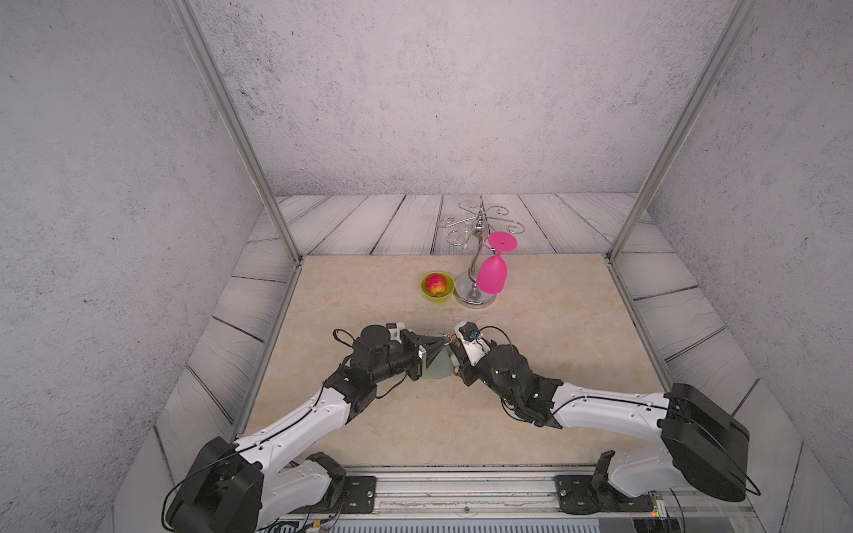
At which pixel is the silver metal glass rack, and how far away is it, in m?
(479, 218), 0.906 m
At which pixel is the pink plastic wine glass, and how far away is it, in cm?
(492, 272), 91.1 cm
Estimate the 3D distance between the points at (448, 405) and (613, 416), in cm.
46.0
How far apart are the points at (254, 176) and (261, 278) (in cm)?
30.6
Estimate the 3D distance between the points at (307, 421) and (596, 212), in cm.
106.1
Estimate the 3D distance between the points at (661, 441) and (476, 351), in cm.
34.3
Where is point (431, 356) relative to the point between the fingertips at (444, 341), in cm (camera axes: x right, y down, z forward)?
-3.1, 2.5, -4.5
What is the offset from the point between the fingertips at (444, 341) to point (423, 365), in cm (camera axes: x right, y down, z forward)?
-4.8, 4.0, -6.1
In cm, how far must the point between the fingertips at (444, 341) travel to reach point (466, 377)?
9.9
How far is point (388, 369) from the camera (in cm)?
67.5
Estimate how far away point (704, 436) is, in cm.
46.4
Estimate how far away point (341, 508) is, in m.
0.725
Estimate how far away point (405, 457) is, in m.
0.801
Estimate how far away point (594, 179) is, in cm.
104.0
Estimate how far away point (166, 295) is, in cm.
67.3
